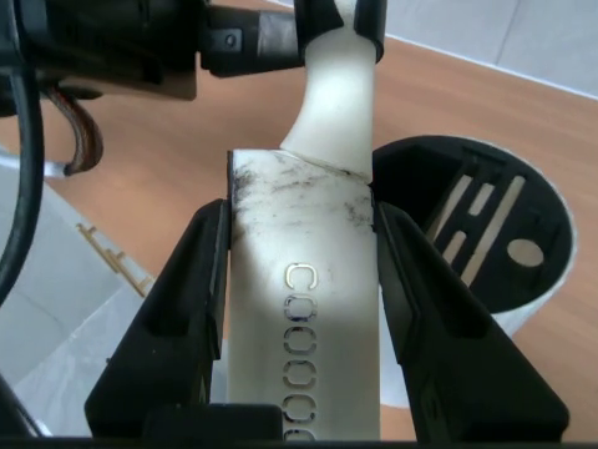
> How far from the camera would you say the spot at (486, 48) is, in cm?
63.2 cm.
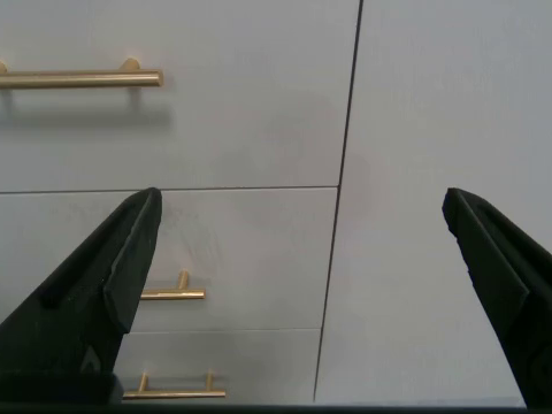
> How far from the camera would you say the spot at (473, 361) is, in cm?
60.6 cm.
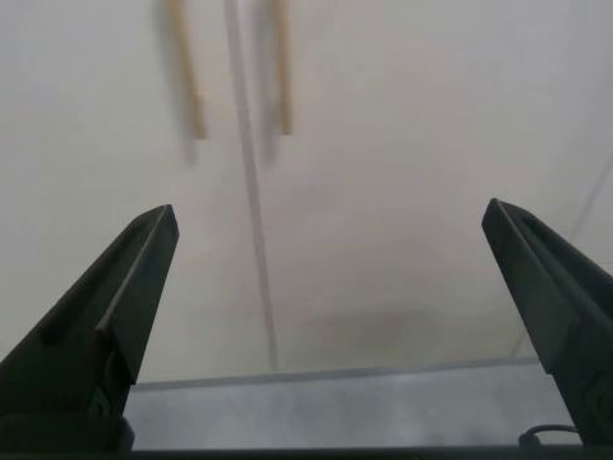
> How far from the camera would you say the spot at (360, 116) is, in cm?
40.4 cm.
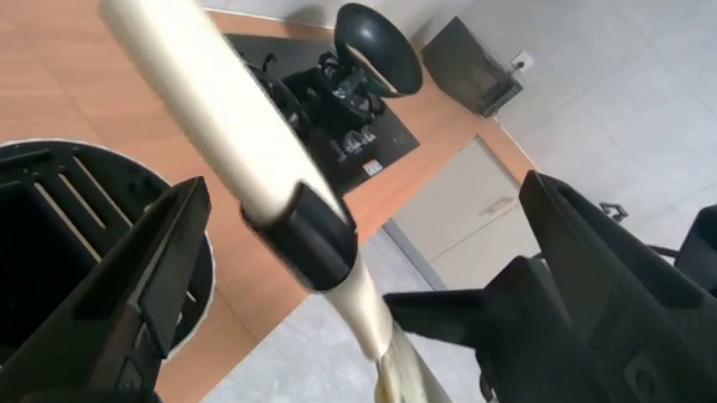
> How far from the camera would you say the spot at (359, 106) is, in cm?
85.3 cm.
